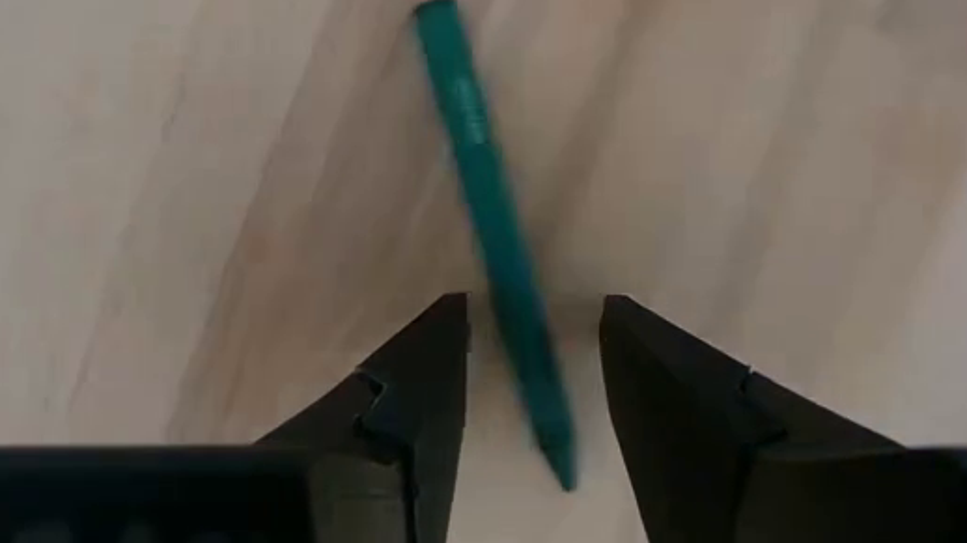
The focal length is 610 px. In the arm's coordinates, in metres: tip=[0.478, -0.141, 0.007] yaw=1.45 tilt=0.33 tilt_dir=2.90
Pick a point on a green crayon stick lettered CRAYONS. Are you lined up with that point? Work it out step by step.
Green crayon stick lettered CRAYONS: pixel (518, 305)
Where the gripper would land: (539, 317)
Offset right in the image ≈ -0.003 m
Offset up in the image ≈ 0.003 m
Image right, in the arm's axes = (cos(yaw), sin(yaw)) = (cos(1.45), sin(1.45)) = (0.121, 0.993)
Image up, in the arm's axes = (-sin(yaw), cos(yaw)) = (-0.993, 0.121)
Move = offset right × image right + offset up × image up = -0.003 × (0.121, 0.993) + 0.003 × (-0.993, 0.121) = (-0.003, -0.003) m
New position = tip + move = (0.478, -0.141) + (-0.003, -0.003) = (0.475, -0.144) m
Length of the move = √((-0.003)² + (-0.003)²) = 0.004 m
Lined up (within 0.02 m)? 0.004 < 0.02, so yes
